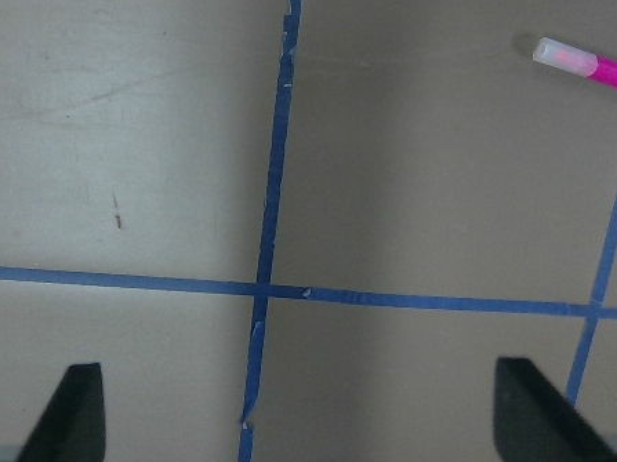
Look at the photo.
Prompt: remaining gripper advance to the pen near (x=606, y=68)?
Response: 260 mm ahead.

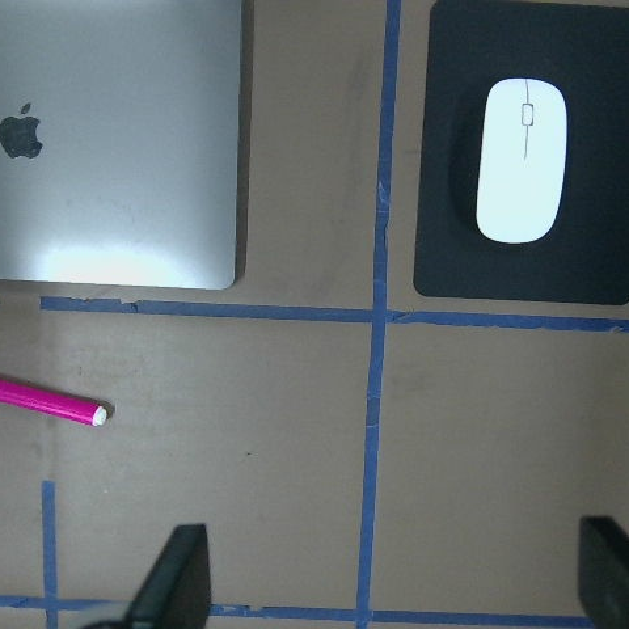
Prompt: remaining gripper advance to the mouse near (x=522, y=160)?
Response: 272 mm ahead.

